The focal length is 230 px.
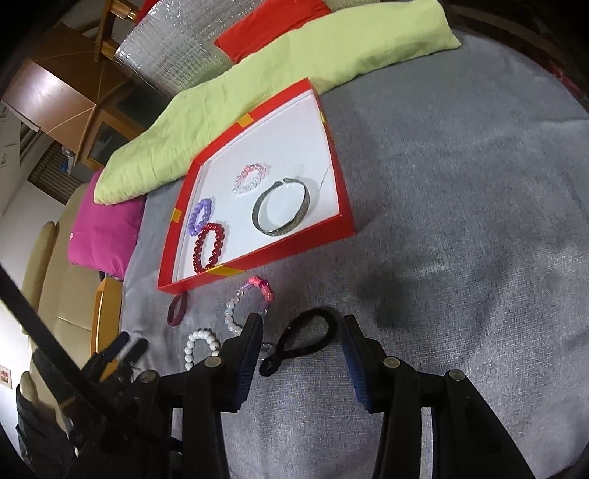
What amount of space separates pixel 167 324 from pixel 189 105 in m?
0.459

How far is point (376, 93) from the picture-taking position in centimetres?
21.6

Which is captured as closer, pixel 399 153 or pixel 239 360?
pixel 239 360

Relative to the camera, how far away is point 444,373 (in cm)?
9.7

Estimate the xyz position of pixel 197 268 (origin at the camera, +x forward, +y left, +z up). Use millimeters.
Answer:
(252, 121, -10)

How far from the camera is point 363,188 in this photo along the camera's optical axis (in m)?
0.176

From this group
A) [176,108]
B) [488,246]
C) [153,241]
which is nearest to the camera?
[488,246]

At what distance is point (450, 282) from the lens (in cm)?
11.5

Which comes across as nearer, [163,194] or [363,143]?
[363,143]

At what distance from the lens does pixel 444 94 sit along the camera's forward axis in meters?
0.163

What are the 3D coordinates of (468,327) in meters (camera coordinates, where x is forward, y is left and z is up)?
(0.099, -0.098, -0.039)

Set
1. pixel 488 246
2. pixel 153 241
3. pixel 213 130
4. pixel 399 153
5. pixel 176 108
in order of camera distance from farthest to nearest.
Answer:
pixel 176 108 → pixel 153 241 → pixel 213 130 → pixel 399 153 → pixel 488 246

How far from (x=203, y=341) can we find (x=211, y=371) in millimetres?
169

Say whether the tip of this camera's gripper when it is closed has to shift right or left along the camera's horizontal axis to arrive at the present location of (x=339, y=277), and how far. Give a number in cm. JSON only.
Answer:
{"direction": "right", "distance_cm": 2.8}

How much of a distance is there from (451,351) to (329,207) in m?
0.141

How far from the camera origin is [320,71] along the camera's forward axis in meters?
0.248

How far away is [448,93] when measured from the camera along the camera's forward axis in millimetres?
161

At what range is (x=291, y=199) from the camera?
0.211 m

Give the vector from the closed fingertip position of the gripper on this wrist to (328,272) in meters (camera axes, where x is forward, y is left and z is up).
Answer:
(0.036, -0.021, 0.027)

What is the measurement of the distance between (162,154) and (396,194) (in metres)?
0.440

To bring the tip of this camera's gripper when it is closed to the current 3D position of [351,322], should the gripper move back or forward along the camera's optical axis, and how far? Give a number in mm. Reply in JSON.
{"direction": "back", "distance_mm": 20}

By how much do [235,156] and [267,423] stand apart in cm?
34.5

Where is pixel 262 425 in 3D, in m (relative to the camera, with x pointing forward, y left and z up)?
(0.146, 0.029, -0.134)

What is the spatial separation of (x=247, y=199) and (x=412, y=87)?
25.3 centimetres

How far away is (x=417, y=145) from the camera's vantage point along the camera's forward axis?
162 millimetres

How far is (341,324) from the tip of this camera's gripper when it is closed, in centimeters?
3.3

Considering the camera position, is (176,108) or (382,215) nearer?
(382,215)
